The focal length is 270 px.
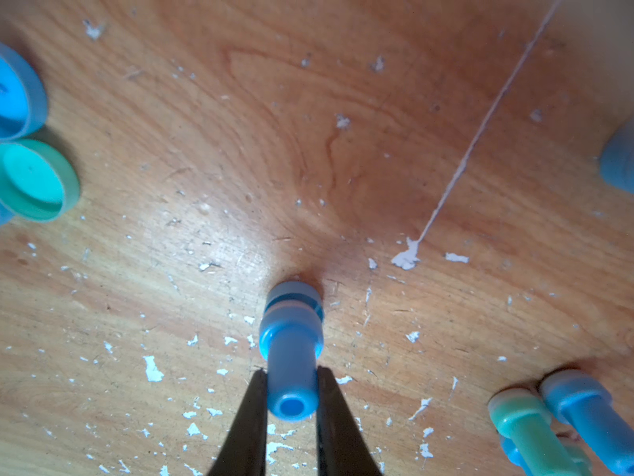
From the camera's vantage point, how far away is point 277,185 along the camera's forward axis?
9.7 cm

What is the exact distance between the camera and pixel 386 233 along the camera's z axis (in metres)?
0.11

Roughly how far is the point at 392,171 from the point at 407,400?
0.13m

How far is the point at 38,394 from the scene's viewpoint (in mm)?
141

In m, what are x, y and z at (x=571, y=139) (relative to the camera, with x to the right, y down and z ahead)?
(0.085, -0.031, 0.097)

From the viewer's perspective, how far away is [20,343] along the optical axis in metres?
0.12

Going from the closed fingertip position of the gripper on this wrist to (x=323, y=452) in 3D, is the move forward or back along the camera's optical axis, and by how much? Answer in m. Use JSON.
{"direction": "back", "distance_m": 0.021}

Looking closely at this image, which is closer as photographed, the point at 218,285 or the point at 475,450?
the point at 218,285

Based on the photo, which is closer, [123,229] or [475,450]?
[123,229]

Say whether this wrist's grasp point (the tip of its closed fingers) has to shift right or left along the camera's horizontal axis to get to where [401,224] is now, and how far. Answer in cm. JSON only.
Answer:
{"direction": "right", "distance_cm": 4.1}

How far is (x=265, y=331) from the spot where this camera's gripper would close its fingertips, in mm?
20

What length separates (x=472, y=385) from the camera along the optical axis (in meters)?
0.15

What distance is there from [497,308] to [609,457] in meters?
0.07

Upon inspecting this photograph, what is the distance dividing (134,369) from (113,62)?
135 millimetres

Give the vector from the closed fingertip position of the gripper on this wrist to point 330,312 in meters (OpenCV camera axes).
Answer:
(0.014, -0.017, 0.030)

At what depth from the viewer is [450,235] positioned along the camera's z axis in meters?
0.11

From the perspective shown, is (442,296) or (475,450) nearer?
(442,296)

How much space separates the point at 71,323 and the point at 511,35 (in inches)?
7.99

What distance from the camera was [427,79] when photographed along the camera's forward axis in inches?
3.36

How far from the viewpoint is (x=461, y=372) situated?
0.15 metres

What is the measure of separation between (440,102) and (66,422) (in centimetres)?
25.3

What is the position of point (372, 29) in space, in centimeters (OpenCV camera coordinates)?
(1.6, -5.7, 7.8)

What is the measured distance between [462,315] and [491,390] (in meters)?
0.06

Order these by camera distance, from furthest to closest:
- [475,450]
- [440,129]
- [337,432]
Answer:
1. [475,450]
2. [440,129]
3. [337,432]

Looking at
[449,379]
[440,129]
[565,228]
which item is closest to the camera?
[440,129]

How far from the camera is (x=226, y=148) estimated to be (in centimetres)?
8.9

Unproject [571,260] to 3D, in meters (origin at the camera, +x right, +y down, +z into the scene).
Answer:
(0.105, 0.009, 0.121)
